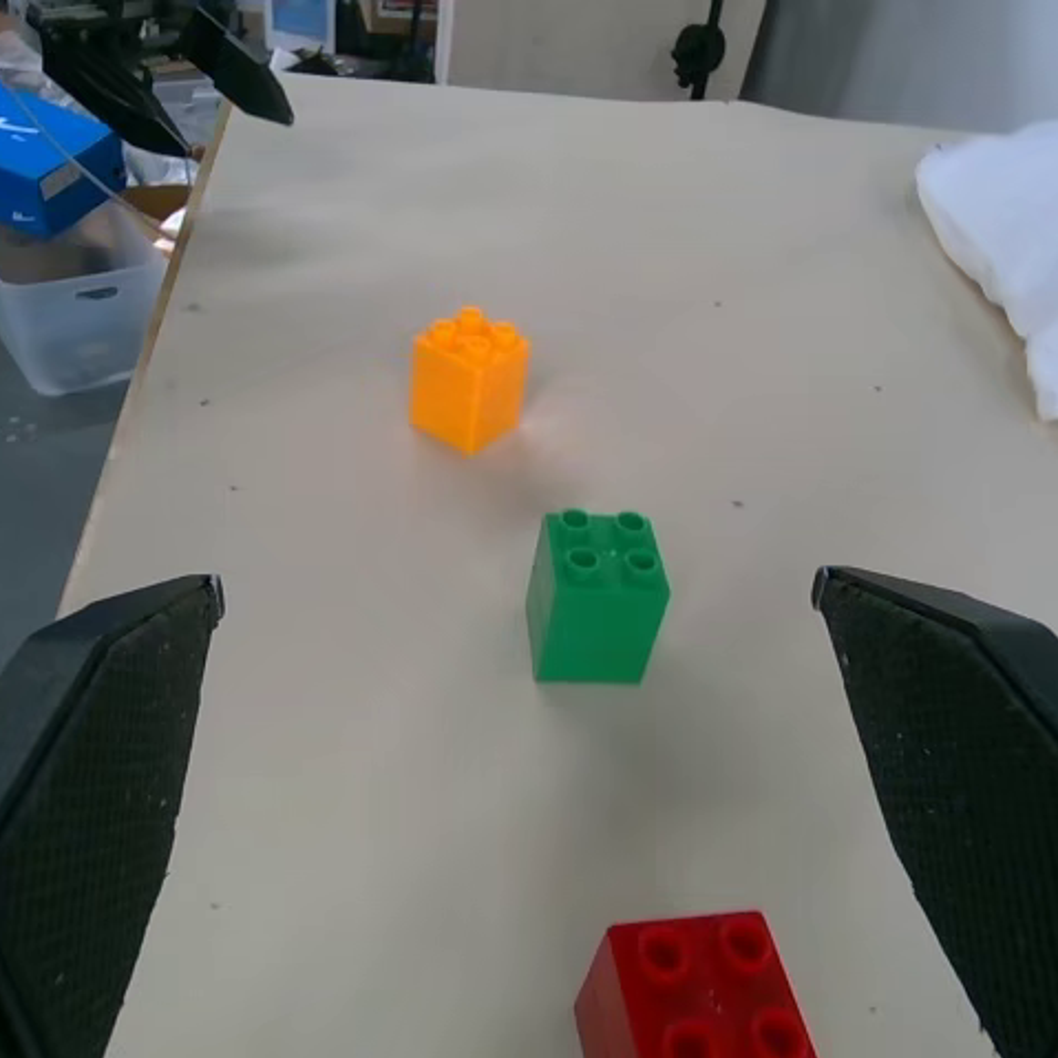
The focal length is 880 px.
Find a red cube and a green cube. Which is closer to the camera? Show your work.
Red cube: at (690, 988), depth ≈ 15.0 cm
Green cube: at (597, 595), depth ≈ 22.5 cm
Compare the depths: 15.0 < 22.5
Closer to the camera: red cube
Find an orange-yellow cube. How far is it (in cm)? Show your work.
Pixel: (469, 363)
Endpoints: (458, 448), (477, 310)
Size in pixels = √((477 - 458)² + (448 - 310)²) = 139 px
Physical size ≈ 5.0 cm
Depth = focal length × physical size / size in pixels = 880 × 5.0 / 139 = 31.7 cm
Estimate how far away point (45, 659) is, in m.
0.073
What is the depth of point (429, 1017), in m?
0.175
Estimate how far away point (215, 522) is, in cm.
28.1
